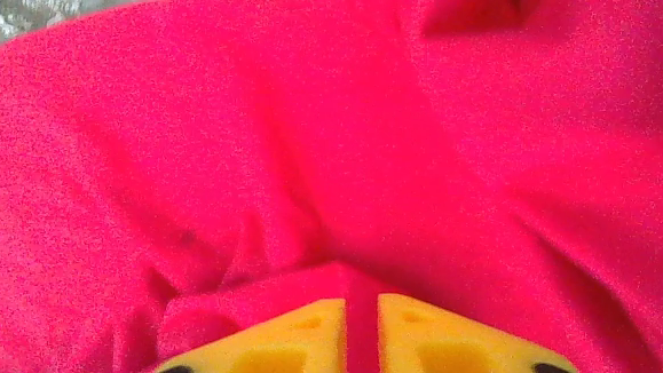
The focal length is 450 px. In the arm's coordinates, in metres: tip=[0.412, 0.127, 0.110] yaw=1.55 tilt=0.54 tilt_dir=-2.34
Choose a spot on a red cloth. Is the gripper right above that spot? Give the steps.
Red cloth: at (276, 126)
Going straight down, the gripper lands at: (445, 229)
Error right in the picture ≈ -0.073 m
Error up in the picture ≈ 0.037 m
Picture right, in the arm's axes = (cos(yaw), sin(yaw)) = (cos(1.55), sin(1.55)) = (0.021, 1.000)
Picture up, in the arm's axes = (-sin(yaw), cos(yaw)) = (-1.000, 0.021)
Move = error right * picture right + error up * picture up = -0.073 * (0.021, 1.000) + 0.037 * (-1.000, 0.021) = (-0.039, -0.072) m
Goal = tip + move = (0.412, 0.127) + (-0.039, -0.072) = (0.373, 0.055) m
Distance to move = sqrt((-0.039)^2 + (-0.072)^2) = 0.082 m
Lined up (within 0.02 m)? 0.082 >= 0.02, so no
